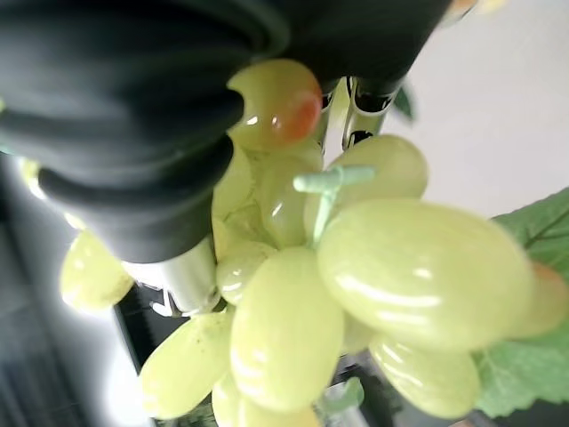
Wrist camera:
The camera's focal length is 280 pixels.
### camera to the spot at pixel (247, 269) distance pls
The depth is 9 centimeters.

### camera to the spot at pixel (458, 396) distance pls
The depth is 8 centimeters.

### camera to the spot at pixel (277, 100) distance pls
The depth is 9 centimeters.

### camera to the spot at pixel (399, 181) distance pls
The depth is 9 centimeters.

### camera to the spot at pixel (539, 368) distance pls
The depth is 7 centimeters.

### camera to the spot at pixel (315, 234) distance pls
The depth is 8 centimeters.

